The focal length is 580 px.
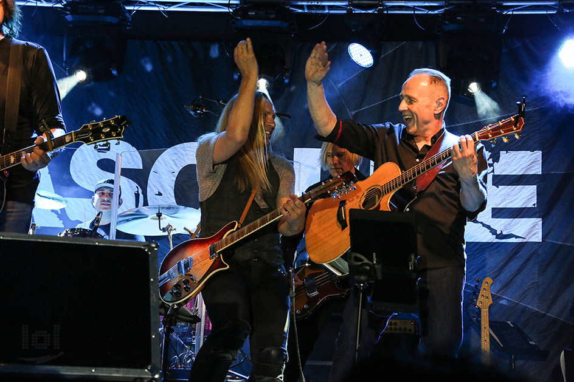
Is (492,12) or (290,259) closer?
(290,259)

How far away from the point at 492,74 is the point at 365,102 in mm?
1468

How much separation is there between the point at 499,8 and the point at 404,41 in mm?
1137

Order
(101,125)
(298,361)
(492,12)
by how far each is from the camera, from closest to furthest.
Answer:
(101,125)
(298,361)
(492,12)

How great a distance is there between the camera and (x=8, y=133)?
12.1 feet

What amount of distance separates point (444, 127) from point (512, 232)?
9.77 ft

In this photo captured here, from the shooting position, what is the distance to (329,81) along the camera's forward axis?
7.00m

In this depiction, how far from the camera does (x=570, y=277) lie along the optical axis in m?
6.38

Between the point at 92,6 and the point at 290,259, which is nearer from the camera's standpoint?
the point at 290,259

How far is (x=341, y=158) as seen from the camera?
5504 millimetres

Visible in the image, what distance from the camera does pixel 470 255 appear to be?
6.59 m

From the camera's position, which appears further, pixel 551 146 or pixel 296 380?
pixel 551 146

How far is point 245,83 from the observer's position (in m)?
3.91

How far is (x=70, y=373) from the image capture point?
2.29 m

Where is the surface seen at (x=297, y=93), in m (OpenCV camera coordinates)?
(0.13, -1.19, 6.99)

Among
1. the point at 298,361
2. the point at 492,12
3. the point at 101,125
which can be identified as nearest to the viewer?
the point at 101,125

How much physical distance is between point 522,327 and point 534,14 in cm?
365

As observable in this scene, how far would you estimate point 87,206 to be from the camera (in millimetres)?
6910

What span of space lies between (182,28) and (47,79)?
139 inches

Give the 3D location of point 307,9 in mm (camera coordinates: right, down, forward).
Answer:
(241, -2091, 6621)

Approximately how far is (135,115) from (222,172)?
334 centimetres

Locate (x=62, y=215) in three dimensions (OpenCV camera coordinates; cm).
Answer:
(-267, 30, 685)

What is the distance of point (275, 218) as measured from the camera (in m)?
3.98
